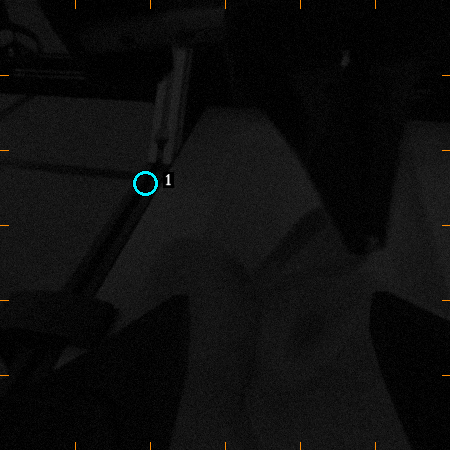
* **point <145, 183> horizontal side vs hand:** left
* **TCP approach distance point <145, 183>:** 208 mm
